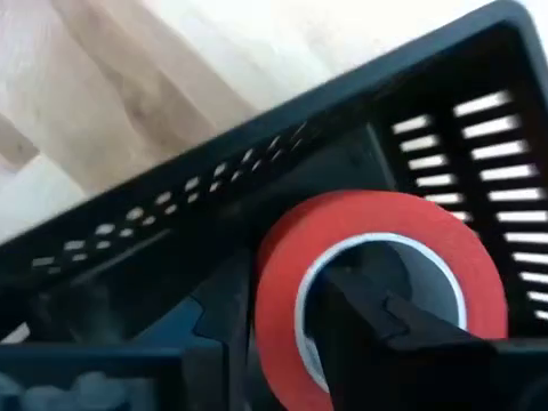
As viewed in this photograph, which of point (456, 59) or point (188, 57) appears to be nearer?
point (456, 59)

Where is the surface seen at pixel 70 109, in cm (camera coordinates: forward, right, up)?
(11.1, -6.3, 3.0)

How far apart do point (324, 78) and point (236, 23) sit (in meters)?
0.036

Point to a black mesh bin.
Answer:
(228, 160)

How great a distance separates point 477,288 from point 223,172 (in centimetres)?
6.9

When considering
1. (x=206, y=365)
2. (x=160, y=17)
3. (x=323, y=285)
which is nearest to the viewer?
(x=206, y=365)

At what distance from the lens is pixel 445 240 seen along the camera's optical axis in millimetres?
94

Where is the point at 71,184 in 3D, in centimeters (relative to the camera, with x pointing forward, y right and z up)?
(11.2, -6.3, 0.7)

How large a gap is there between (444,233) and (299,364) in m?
0.048

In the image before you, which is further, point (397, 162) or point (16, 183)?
point (397, 162)

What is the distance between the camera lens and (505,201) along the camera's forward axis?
111 mm

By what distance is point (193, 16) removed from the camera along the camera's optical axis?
121 mm

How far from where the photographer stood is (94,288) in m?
0.114

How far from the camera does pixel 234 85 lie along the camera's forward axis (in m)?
0.126

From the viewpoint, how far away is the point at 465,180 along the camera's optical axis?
0.120 metres

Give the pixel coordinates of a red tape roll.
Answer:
[378,247]

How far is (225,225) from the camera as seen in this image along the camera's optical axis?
12.5cm

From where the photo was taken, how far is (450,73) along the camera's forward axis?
0.103 m
